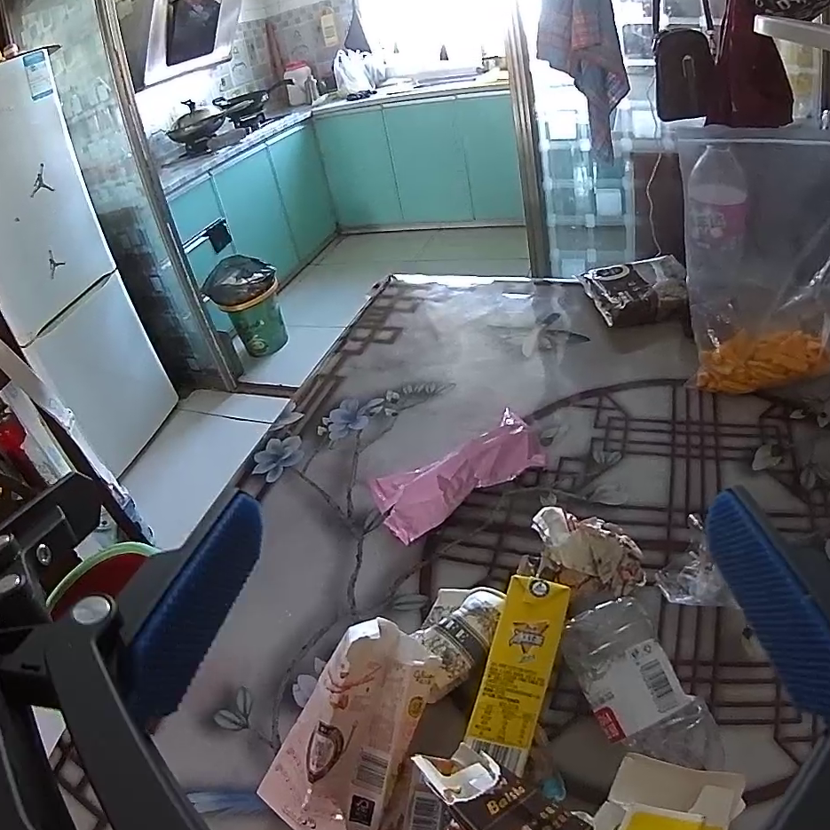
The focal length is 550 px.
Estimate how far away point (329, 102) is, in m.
2.73
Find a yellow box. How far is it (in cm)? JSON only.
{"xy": [534, 611], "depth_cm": 29.1}
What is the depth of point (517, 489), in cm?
47.4
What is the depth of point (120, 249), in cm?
171.4
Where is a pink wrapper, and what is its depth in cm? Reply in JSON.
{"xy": [416, 499], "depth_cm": 44.9}
